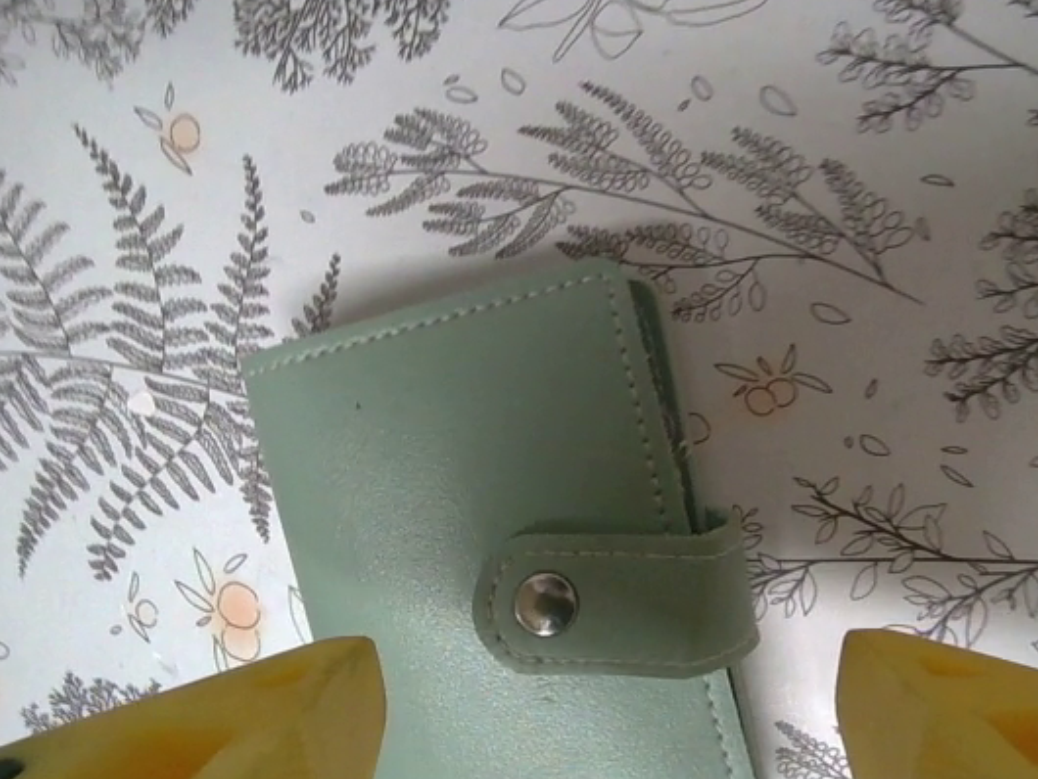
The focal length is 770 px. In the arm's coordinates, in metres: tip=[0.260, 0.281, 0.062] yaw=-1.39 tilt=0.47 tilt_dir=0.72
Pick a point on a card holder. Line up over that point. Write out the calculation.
Card holder: at (482, 496)
Spot straight below the gripper: (645, 610)
Error right in the picture ≈ -0.027 m
Error up in the picture ≈ 0.015 m
Picture right, in the arm's axes = (cos(yaw), sin(yaw)) = (cos(-1.39), sin(-1.39)) = (0.180, -0.984)
Picture up, in the arm's axes = (-sin(yaw), cos(yaw)) = (0.984, 0.180)
Move = error right * picture right + error up * picture up = -0.027 * (0.180, -0.984) + 0.015 * (0.984, 0.180) = (0.010, 0.029) m
New position = tip + move = (0.260, 0.281) + (0.010, 0.029) = (0.270, 0.310) m
Distance to move = sqrt(0.010^2 + 0.029^2) = 0.031 m
Lined up already (within 0.02 m)? 0.031 >= 0.02, so no
